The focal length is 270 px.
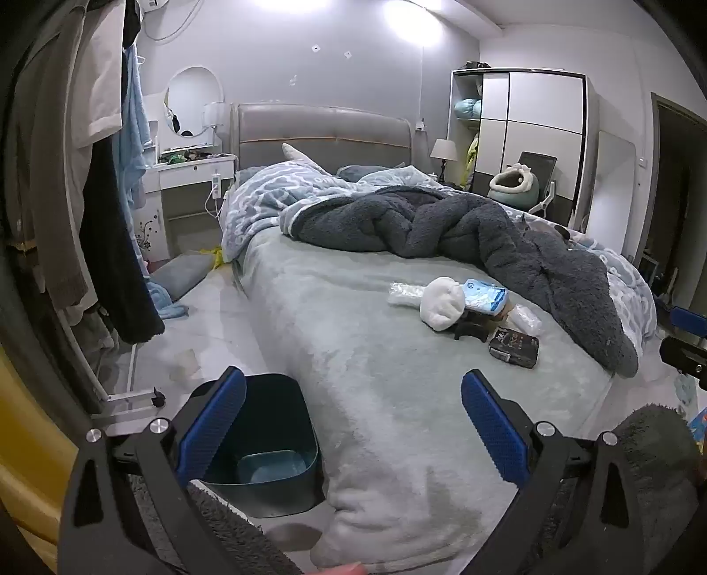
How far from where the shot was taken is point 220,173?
1.381 m

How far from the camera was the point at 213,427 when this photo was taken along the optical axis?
75 mm

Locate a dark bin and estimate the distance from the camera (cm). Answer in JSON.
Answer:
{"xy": [265, 442], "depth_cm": 56.6}

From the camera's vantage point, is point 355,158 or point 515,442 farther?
point 355,158

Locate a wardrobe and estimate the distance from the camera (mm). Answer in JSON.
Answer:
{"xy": [526, 133], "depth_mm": 1667}

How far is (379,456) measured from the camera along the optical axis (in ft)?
0.776

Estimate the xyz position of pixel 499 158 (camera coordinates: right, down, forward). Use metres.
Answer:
(1.362, -1.238, 2.007)

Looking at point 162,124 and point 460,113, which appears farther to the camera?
point 460,113

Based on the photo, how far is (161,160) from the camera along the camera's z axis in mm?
1318

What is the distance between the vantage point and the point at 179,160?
4.258 ft

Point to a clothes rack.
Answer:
(89, 199)

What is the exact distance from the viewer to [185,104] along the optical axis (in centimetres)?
124.3

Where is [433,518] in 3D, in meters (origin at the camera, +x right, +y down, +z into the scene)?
(0.073, 0.200, 0.170)

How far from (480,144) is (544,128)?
0.736 meters

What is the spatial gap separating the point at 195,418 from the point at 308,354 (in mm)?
325

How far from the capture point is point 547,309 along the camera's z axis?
0.429 meters

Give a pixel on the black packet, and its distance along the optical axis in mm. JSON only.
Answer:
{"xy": [515, 347], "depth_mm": 309}

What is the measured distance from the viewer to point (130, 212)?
2.507ft

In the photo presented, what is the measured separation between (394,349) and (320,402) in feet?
0.408

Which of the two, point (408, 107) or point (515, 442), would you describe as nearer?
point (515, 442)

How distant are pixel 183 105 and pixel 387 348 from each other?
1.994 meters

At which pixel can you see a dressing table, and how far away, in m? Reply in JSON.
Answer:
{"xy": [194, 170], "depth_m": 1.290}
